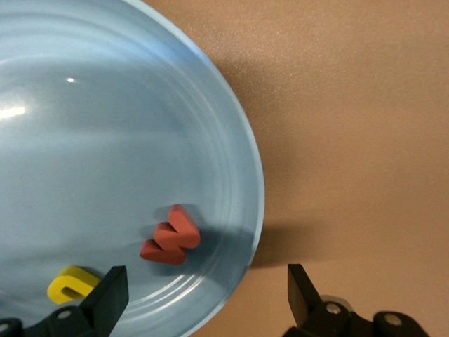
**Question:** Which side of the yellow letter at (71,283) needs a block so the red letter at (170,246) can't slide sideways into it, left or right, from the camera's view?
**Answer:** right

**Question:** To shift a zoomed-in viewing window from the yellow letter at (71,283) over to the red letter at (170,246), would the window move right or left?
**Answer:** right

